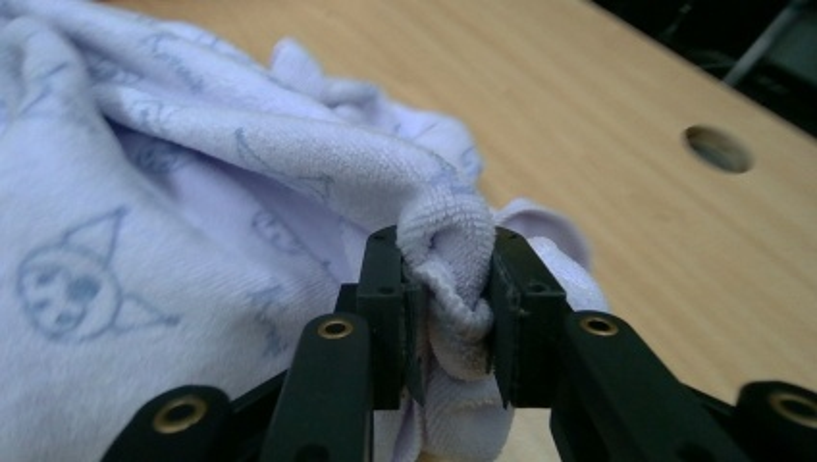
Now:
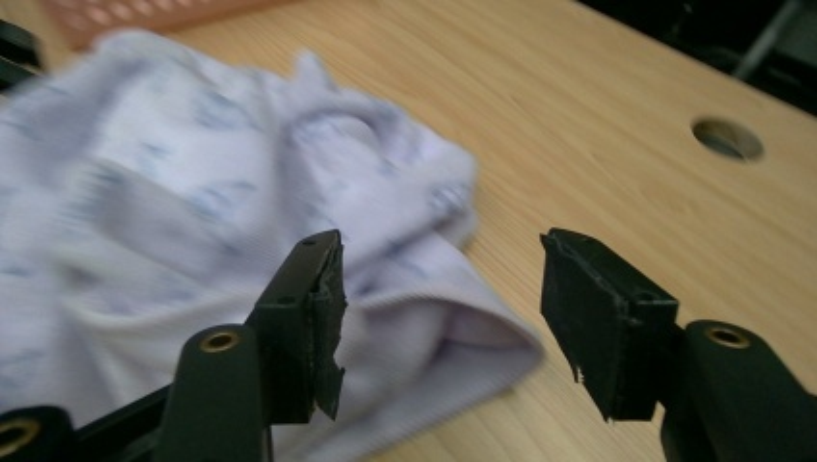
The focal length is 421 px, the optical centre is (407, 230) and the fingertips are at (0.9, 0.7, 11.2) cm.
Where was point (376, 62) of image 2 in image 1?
[369, 44]
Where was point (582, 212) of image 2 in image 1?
[569, 214]
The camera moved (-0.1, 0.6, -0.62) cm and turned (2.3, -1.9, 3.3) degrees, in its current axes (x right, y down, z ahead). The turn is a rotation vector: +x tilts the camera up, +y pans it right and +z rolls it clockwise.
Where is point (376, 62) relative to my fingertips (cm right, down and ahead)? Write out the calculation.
Match in image 1: (369, 44)
Lens distortion: small
Without the rotation = (369, 44) rotated by (-2.3, 1.9, -3.3) degrees = (374, 66)
Shift in y = 66 − 62 = 4 px, too small to triangulate
Depth by eye ≈ 33.2 cm
Right of the camera ≈ -2.5 cm
Down from the camera ≈ -13.4 cm
Offset = (right, down, depth) − fingertips = (-2.5, -13.4, 33.2) − (0.9, 0.7, 11.2) = (-3.4, -14.1, 22.0) cm
Between the fingers? no
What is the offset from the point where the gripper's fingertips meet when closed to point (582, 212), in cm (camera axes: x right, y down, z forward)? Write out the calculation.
Match in image 1: (569, 214)
Lens distortion: small
Without the rotation = (569, 214) rotated by (-2.3, 1.9, -3.3) degrees = (584, 221)
Shift in y = 221 − 212 = 9 px, too small to triangulate
Depth by eye ≈ 24.8 cm
Right of the camera = (x − centre x) × depth ÷ focal length = (582 − 407) × 24.8 ÷ 421 = 10.3 cm
Down from the camera = (y − centre y) × depth ÷ focal length = (212 − 230) × 24.8 ÷ 421 = -1.1 cm
Offset = (right, down, depth) − fingertips = (10.3, -1.1, 24.8) − (0.9, 0.7, 11.2) = (9.4, -1.8, 13.6) cm
Between the fingers? no
